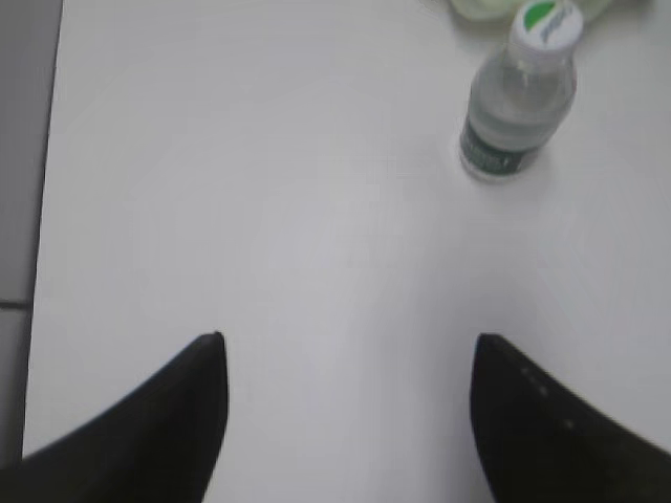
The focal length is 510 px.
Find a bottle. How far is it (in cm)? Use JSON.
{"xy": [522, 89], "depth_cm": 28.1}
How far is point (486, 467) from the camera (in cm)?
10.9
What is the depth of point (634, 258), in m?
0.373
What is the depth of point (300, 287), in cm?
40.2
